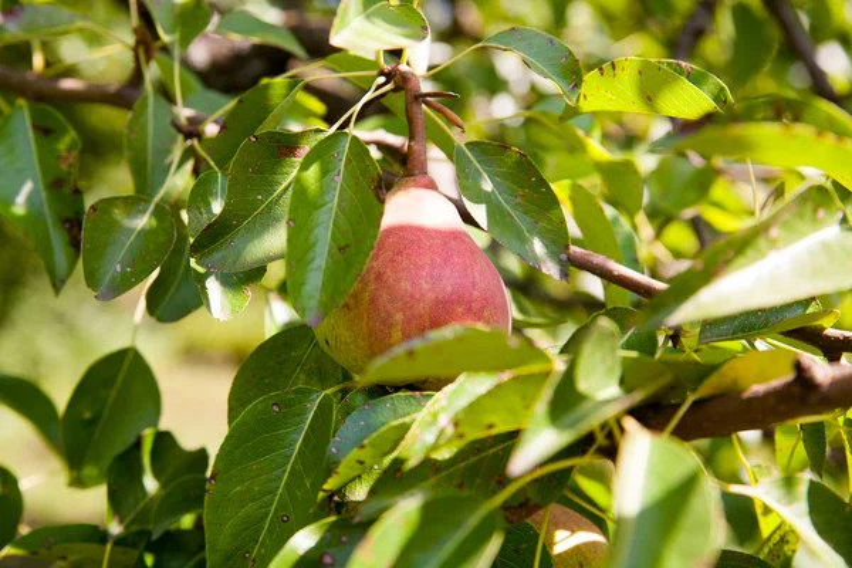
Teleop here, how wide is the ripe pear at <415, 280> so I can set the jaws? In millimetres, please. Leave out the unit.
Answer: 62
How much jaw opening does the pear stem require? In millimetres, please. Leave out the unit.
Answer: 7
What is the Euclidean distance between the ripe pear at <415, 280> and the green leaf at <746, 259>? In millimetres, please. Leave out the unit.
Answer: 124
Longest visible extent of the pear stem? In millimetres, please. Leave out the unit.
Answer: 41
